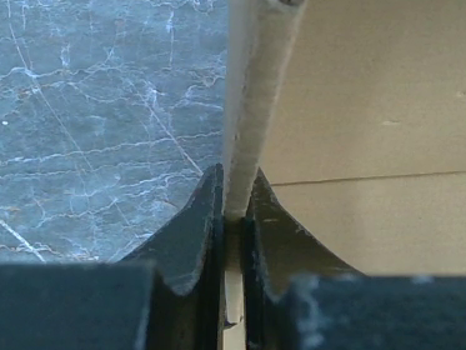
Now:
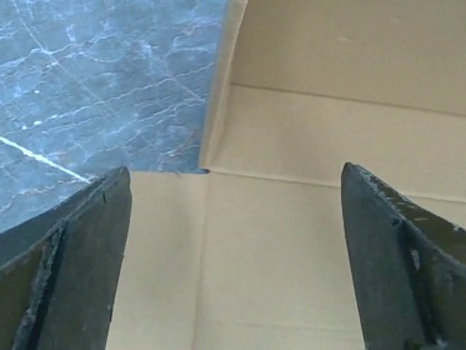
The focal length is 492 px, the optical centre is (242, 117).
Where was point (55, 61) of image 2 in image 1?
[37, 88]
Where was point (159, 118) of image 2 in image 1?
[144, 187]
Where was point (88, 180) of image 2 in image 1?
[37, 251]
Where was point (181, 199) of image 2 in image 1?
hidden
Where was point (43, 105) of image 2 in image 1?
[7, 142]
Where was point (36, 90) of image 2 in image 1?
[5, 121]
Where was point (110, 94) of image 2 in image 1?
[92, 144]
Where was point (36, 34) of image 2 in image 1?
[24, 48]
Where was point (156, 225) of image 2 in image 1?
hidden
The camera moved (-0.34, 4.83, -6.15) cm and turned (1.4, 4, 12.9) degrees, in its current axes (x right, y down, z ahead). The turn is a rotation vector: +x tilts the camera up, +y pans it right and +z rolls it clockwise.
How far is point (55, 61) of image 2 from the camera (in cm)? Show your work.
Match in image 1: (37, 88)
Lens distortion: small
Without the rotation = (37, 88) rotated by (-1.4, -4, -12.9) degrees = (-4, 151)
Shift in y = 151 - 61 = 90 px
Pixels from centre = 151 - 117 = 34 px
Depth = (focal length * move down - pixels from centre * move ahead) / shift = (492 * 4.83 - 34 * (-6.15)) / 90 = (2376.36 - (-209.1)) / 90 = 2585.46 / 90 = 28.7 cm
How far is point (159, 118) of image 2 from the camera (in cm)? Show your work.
Match in image 1: (144, 187)
Lens distortion: small
Without the rotation = (144, 187) rotated by (-1.4, -4, -12.9) degrees = (127, 225)
Shift in y = 225 - 118 = 107 px
Pixels from centre = 225 - 117 = 108 px
Depth = (focal length * move down - pixels from centre * move ahead) / shift = (492 * 4.83 - 108 * (-6.15)) / 107 = (2376.36 - (-664.2)) / 107 = 3040.56 / 107 = 28.4 cm
